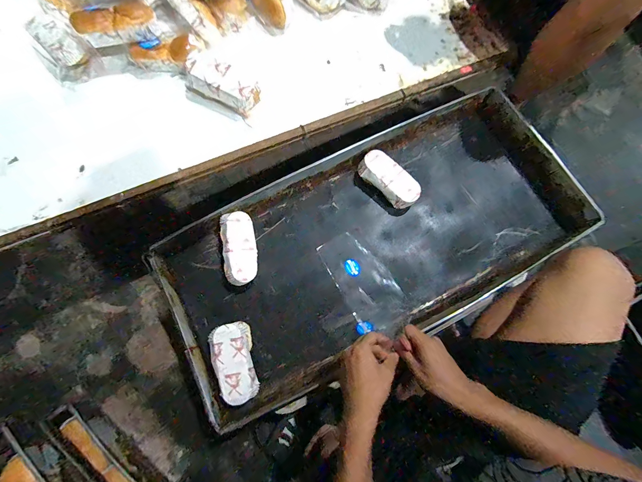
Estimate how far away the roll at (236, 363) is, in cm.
55.0
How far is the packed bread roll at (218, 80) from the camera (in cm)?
54.8
